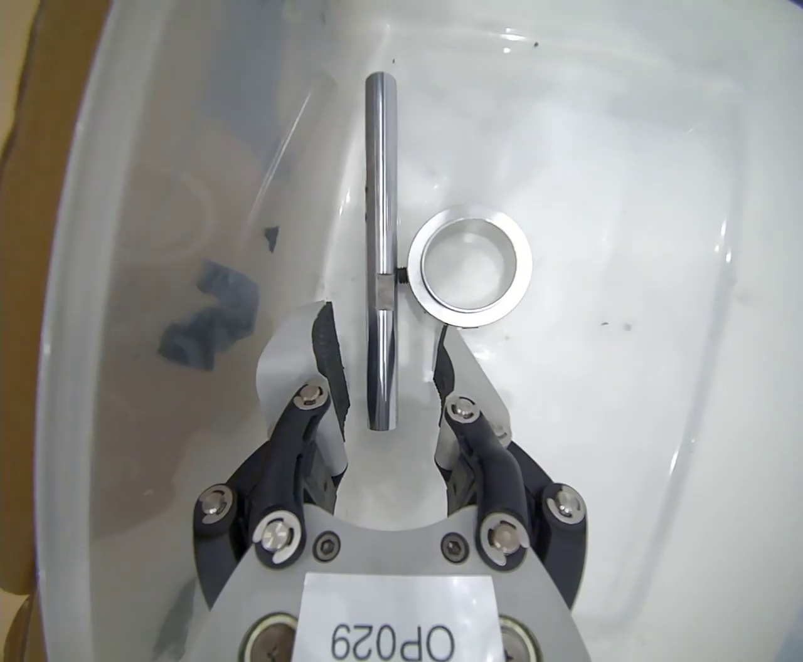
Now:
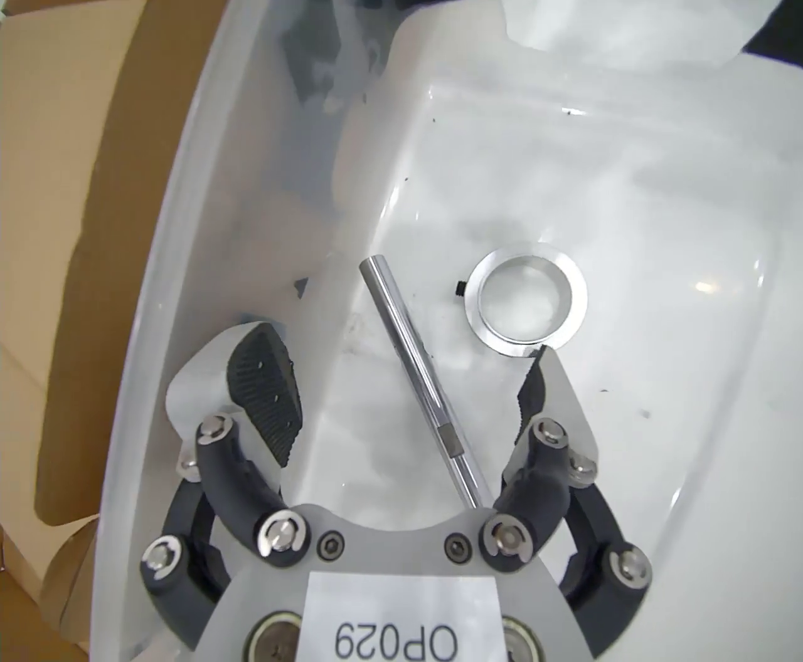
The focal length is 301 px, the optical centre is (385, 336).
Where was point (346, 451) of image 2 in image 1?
hidden
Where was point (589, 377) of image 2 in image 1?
[544, 335]
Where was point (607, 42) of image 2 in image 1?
out of view
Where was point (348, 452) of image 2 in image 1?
hidden
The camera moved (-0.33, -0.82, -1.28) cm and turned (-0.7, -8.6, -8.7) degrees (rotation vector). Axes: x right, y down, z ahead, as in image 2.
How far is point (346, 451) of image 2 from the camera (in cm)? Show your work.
Same point in image 1: hidden, so can't triangulate
Depth by eye ~ 15.3 cm
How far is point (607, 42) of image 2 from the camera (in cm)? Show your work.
Same point in image 1: out of view, so can't triangulate
Depth by eye ~ 12.6 cm
